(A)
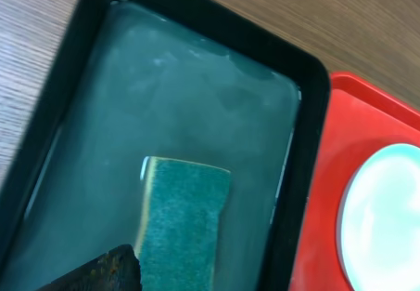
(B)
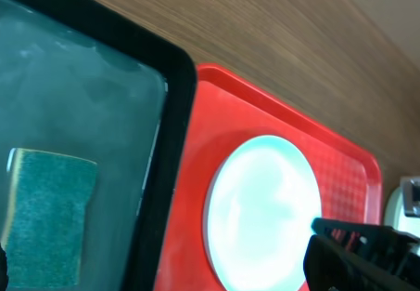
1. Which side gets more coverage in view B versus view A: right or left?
Right.
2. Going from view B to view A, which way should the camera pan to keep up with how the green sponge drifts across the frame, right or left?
Right.
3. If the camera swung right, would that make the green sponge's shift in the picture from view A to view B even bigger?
Yes.
